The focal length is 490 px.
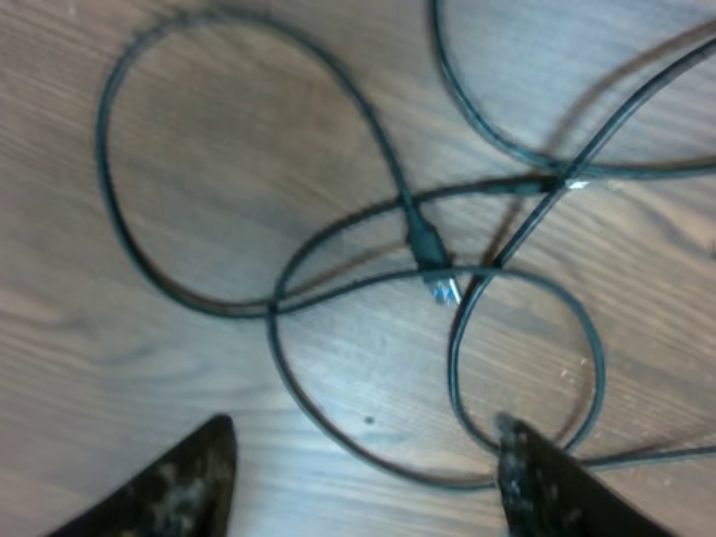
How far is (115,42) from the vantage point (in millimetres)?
196

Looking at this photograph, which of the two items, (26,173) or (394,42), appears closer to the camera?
(394,42)

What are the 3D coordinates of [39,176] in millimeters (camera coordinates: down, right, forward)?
(-41, -142, 219)

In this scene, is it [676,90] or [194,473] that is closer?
[194,473]

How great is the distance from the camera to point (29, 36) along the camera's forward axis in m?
0.197

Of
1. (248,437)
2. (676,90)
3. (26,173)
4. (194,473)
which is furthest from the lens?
(248,437)

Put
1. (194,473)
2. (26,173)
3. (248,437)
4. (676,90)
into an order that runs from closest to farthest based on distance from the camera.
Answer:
(194,473) → (676,90) → (26,173) → (248,437)

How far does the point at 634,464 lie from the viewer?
0.261 m

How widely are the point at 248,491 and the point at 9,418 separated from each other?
13.9cm

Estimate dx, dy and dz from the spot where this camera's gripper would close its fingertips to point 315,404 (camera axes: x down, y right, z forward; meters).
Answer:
(0.039, -0.024, 0.162)

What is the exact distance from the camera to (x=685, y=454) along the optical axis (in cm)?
25.6

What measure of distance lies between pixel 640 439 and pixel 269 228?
22.4 cm

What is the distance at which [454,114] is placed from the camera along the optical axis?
0.198m

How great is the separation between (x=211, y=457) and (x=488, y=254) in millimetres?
167

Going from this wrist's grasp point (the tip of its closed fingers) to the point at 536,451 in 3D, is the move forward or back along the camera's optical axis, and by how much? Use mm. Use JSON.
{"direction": "back", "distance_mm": 19}

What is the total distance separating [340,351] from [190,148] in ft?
0.386

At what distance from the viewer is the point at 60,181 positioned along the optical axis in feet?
0.719

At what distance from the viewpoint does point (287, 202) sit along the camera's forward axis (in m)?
0.216

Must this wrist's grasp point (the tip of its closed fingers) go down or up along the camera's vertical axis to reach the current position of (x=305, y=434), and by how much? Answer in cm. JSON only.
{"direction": "down", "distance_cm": 5.7}

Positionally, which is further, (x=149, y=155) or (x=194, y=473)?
(x=149, y=155)

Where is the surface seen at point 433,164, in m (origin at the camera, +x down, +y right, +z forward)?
(-0.044, 0.032, 0.206)

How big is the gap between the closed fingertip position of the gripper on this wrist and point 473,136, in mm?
146

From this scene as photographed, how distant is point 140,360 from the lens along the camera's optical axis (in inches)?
9.98

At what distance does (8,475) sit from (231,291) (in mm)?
192

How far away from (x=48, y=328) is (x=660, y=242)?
0.299 metres

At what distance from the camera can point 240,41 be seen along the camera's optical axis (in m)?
0.193

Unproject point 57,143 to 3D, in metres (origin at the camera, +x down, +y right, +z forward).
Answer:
(-0.054, -0.131, 0.213)
